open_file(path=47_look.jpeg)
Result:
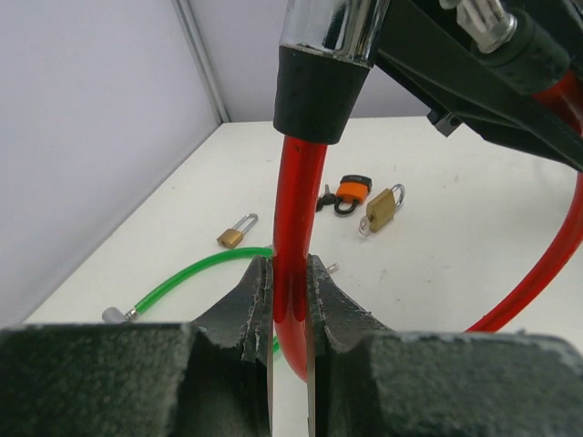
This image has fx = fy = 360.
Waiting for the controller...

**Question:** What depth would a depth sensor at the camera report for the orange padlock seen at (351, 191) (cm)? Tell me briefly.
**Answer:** Roughly 52 centimeters from the viewpoint.

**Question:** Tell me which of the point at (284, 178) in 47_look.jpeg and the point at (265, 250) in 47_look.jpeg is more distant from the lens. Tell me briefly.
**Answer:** Looks like the point at (265, 250) in 47_look.jpeg.

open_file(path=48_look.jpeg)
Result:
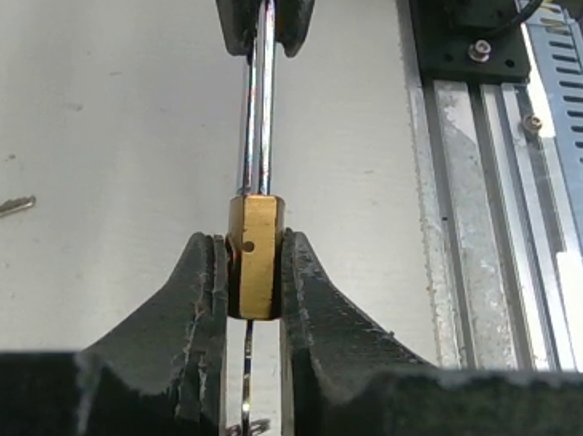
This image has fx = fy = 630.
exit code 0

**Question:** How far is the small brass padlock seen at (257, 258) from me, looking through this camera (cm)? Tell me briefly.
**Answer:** Around 13 centimeters.

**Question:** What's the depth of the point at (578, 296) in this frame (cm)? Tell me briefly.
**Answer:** The camera is 34 centimeters from the point at (578, 296).

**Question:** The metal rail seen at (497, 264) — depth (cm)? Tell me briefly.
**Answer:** Depth: 34 centimeters.

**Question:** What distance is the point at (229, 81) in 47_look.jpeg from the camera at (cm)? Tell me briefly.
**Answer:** The camera is 84 centimeters from the point at (229, 81) in 47_look.jpeg.

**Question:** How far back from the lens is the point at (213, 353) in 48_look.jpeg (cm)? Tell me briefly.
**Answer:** I'd estimate 9 centimeters.

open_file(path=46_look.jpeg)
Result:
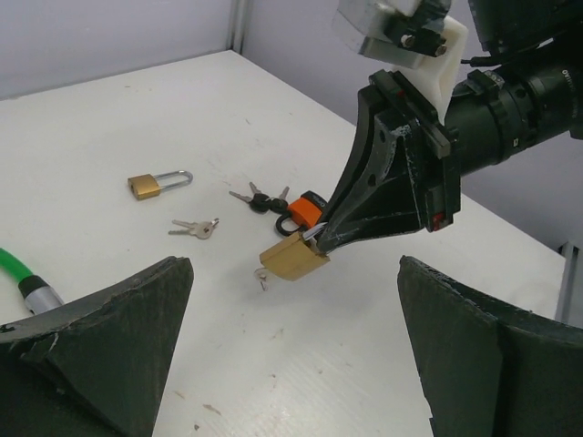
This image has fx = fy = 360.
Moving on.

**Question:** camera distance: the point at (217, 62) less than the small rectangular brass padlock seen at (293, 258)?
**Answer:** No.

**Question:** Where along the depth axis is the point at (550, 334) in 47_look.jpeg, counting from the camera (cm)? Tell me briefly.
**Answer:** I'd estimate 33 centimeters.

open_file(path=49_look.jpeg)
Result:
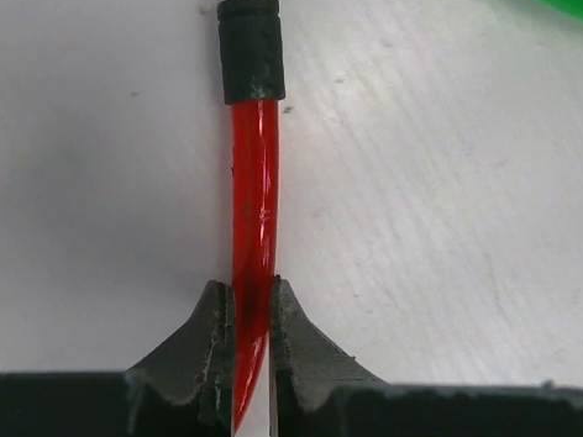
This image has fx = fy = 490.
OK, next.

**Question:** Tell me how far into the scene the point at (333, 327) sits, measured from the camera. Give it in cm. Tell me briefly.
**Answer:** Estimated at 16 centimeters.

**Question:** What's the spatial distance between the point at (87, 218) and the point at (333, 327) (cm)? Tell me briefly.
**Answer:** Around 9 centimeters.

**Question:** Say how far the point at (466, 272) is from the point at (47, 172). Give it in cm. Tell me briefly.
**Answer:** I'd say 13 centimeters.

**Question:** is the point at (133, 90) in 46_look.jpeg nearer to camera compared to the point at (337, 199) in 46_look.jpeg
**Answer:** No.

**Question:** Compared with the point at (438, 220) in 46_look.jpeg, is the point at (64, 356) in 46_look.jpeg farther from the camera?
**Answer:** No.

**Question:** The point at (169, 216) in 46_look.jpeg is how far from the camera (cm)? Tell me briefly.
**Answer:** Its depth is about 40 centimeters.

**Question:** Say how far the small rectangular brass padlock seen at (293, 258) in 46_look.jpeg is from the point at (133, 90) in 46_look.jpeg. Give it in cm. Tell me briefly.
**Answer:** The distance is about 42 centimeters.

